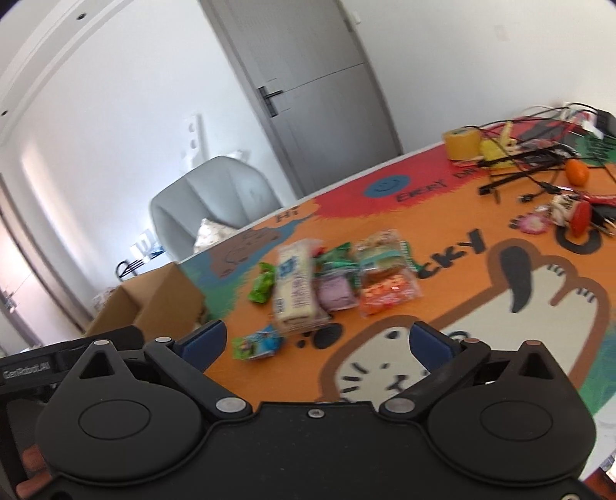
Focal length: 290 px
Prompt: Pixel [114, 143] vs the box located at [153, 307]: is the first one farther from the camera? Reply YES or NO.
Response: YES

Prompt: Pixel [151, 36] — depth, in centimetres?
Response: 134.7 cm

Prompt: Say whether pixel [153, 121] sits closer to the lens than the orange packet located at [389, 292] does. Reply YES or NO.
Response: NO

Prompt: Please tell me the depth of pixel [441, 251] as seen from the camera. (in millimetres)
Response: 324 mm

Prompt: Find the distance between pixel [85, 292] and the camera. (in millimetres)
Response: 2204 mm

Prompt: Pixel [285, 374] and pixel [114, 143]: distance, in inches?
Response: 89.9 in

